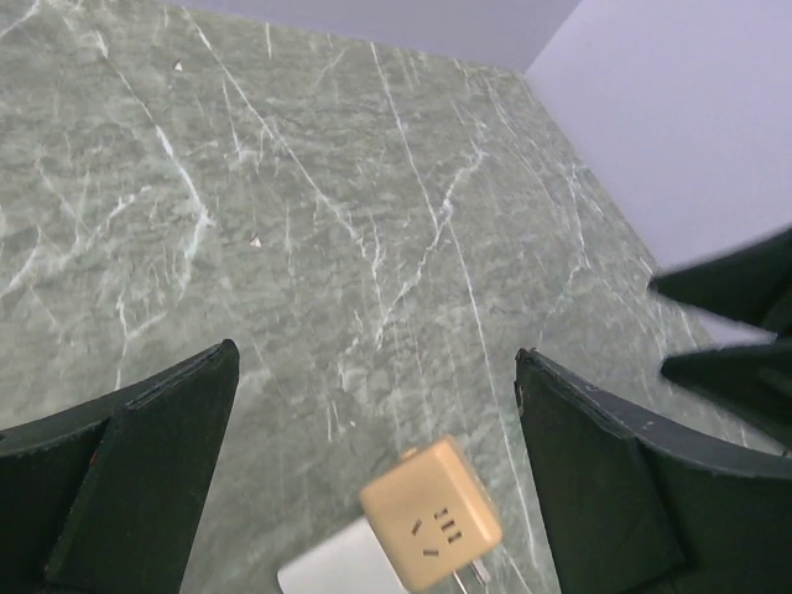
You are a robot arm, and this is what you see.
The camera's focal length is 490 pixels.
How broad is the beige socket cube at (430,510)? about 5.9 cm
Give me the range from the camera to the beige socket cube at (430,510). about 24.2 cm
